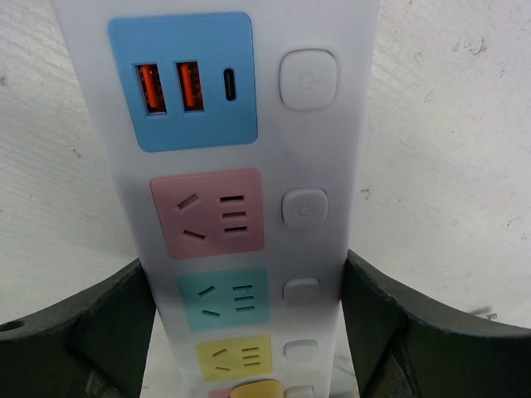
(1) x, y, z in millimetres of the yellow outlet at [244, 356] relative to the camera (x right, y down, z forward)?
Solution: (-12, 73, 150)
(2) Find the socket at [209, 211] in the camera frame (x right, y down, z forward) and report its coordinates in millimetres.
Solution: (-20, 3, 104)
